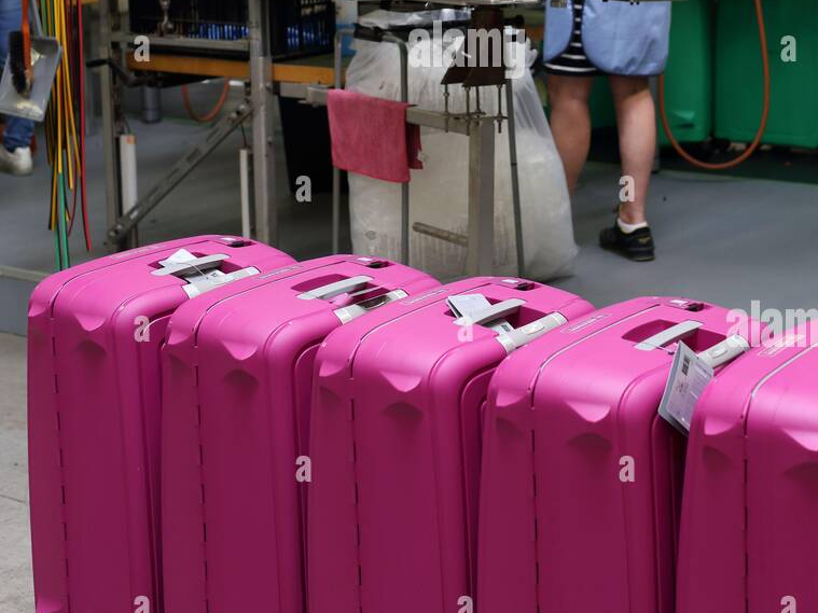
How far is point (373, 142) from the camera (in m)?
4.418
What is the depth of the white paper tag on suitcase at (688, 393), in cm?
227.7
